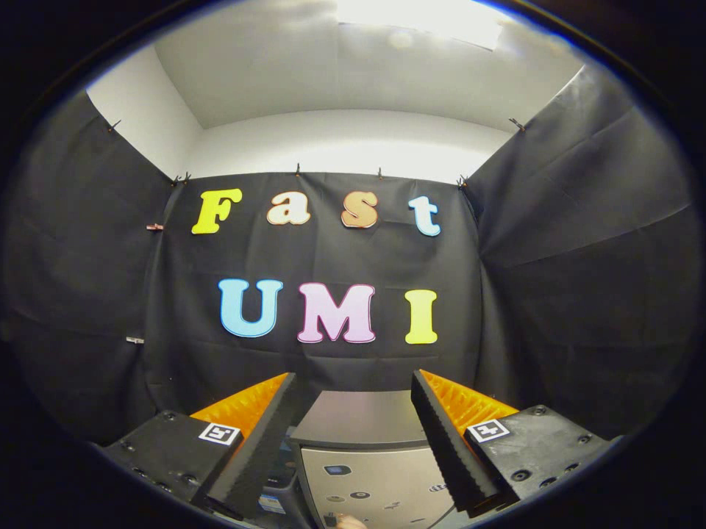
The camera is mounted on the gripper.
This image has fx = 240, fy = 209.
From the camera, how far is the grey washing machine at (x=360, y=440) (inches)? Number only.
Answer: 10.5
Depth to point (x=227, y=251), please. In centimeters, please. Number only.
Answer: 111.0
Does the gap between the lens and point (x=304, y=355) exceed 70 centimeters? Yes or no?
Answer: Yes
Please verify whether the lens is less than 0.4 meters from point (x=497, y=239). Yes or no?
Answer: No
